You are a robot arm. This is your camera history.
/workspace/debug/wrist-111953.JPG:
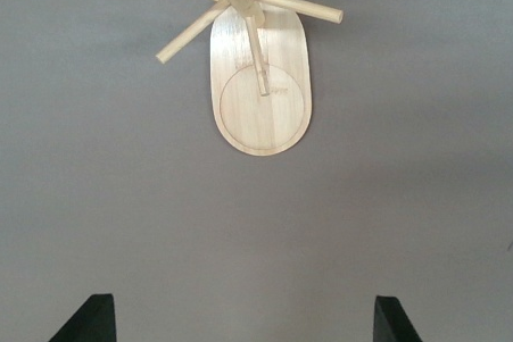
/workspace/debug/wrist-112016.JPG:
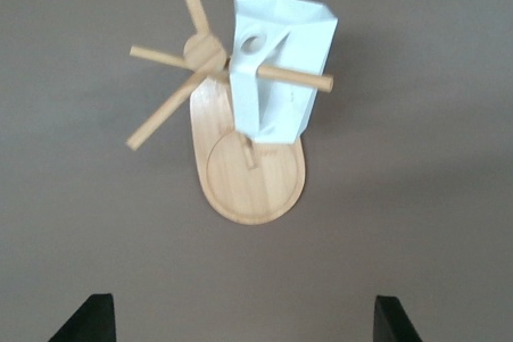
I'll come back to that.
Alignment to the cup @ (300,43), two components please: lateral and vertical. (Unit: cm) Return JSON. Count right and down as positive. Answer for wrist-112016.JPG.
{"right_cm": 3.0, "down_cm": -12.9}
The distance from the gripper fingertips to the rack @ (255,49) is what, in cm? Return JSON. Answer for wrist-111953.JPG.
{"answer_cm": 32.8}
